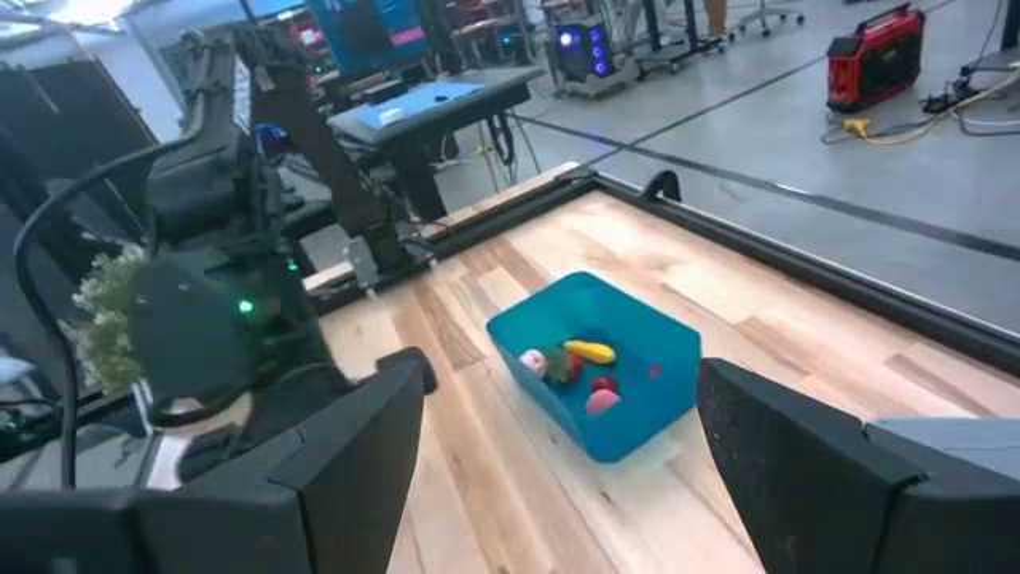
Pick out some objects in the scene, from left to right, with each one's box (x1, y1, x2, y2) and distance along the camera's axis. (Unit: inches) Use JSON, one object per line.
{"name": "green potted plant", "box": [72, 244, 151, 434], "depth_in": 22.1}
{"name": "computer monitor", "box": [308, 0, 430, 78], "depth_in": 47.2}
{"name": "teal plastic bin", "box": [486, 273, 701, 462], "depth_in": 18.7}
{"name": "pink toy fruit", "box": [520, 349, 547, 376], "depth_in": 20.4}
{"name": "yellow toy banana", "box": [563, 340, 615, 365], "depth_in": 20.3}
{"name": "red toy fruit", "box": [566, 352, 583, 383], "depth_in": 20.4}
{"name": "pink toy fruit", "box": [586, 389, 620, 416], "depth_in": 17.4}
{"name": "red portable generator", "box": [827, 3, 926, 113], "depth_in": 112.8}

